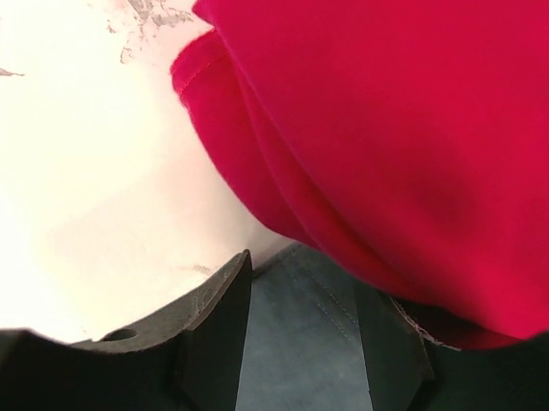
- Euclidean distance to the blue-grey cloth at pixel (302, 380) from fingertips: 2.1 in
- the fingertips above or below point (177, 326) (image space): above
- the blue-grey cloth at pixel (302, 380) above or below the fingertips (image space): below
